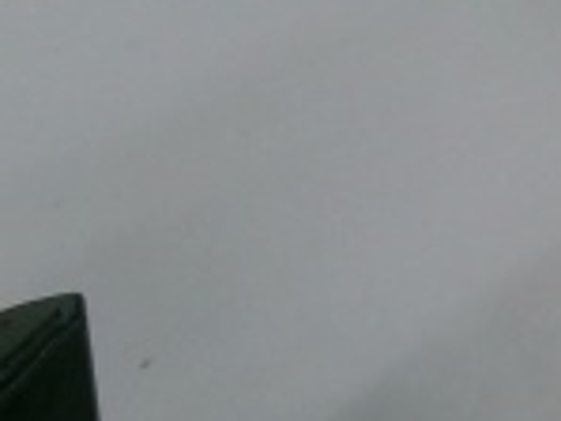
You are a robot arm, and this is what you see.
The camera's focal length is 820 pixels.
how far is it the spot at pixel [114, 28] to the spot at pixel [348, 238]
Use millimeters.
Answer:
84mm
How far into the scene is the spot at pixel [114, 28], counting from the camera in millimeters?
Answer:
212mm
Which one's further back, the spot at pixel [513, 103] or the spot at pixel [265, 358]?
Answer:
the spot at pixel [513, 103]
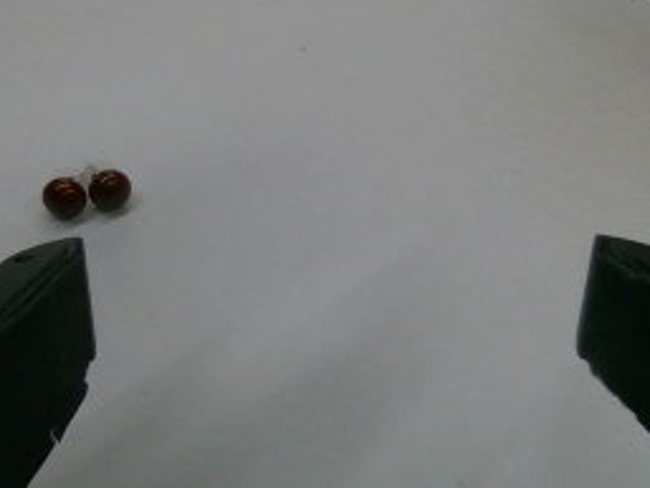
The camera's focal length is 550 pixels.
how far is it the spot at pixel [294, 18] to the spot at pixel [21, 160]
Use millimeters.
Answer:
127mm
How far into the scene is the spot at pixel [269, 294], counting from the camera in millimeters?
Answer:
145mm
Which one's further back, the spot at pixel [140, 150] or the spot at pixel [110, 420]?
Answer:
the spot at pixel [140, 150]
